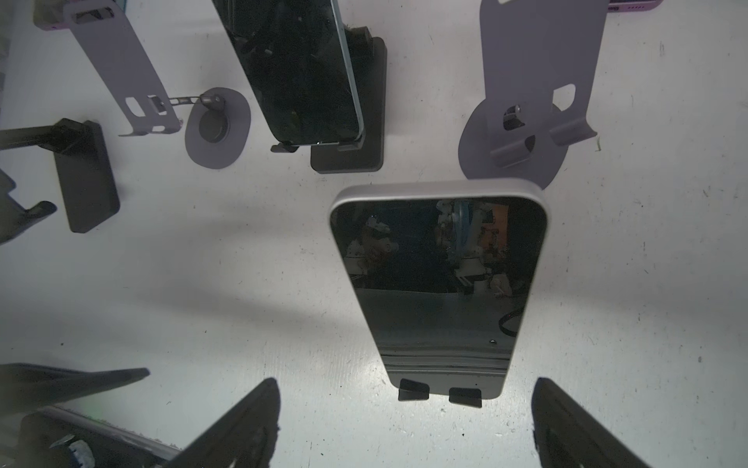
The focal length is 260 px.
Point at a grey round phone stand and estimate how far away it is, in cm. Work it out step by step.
Position in the image: (216, 132)
Edge pixels: (208, 167), (227, 88)
Size in pixels = √((227 − 208)² + (167 − 88)²) = 81 px
Actual size ≈ 8.5 cm
Depth = focal length × actual size / size in pixels = 260 × 8.5 / 81 = 27.3 cm
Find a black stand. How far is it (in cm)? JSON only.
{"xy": [99, 190], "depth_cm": 31.3}
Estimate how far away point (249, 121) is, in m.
0.28
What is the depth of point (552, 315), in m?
0.20
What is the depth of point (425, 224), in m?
0.08
